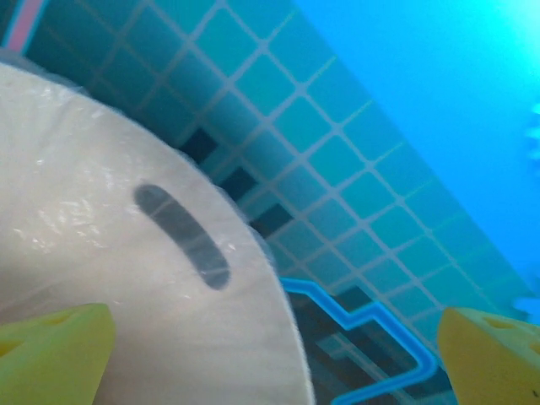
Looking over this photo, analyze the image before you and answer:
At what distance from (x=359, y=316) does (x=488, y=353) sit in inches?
10.31

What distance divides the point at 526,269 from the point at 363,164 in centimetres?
16.0

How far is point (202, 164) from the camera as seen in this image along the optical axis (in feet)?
0.880

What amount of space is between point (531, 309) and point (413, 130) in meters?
0.195

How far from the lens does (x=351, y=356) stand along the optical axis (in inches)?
13.71

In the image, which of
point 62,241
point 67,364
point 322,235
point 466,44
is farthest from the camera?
point 322,235

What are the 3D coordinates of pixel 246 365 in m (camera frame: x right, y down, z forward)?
(-0.014, 0.097, 0.194)

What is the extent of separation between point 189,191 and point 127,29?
0.404 feet

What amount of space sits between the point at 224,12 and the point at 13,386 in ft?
0.711

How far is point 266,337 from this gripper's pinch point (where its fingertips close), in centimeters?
11.2

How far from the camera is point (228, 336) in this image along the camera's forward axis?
207 mm

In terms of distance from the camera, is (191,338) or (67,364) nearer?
(67,364)

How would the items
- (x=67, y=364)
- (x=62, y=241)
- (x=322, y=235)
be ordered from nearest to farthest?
1. (x=67, y=364)
2. (x=62, y=241)
3. (x=322, y=235)

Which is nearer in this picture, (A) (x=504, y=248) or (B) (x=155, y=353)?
(B) (x=155, y=353)

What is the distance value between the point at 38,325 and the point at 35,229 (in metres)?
0.166

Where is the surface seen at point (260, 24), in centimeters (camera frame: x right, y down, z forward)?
(-0.6, -11.4, 21.0)

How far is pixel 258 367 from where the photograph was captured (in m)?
0.189

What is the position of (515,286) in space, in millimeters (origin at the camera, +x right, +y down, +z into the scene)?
(203, 70, 269)

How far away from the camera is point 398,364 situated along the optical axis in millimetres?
341

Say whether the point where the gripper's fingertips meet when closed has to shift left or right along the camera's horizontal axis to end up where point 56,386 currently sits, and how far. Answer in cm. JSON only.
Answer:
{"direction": "left", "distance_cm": 4.8}

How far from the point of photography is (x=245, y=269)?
0.700ft

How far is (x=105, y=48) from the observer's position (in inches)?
9.24

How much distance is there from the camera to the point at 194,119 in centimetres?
25.0

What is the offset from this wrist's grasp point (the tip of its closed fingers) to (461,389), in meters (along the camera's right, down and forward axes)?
(0.048, 0.013, -0.010)

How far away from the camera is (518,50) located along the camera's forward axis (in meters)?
0.192

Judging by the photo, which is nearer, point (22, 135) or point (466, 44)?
point (22, 135)

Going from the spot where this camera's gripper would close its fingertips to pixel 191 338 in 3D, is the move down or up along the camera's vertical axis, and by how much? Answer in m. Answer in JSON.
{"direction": "down", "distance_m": 0.058}
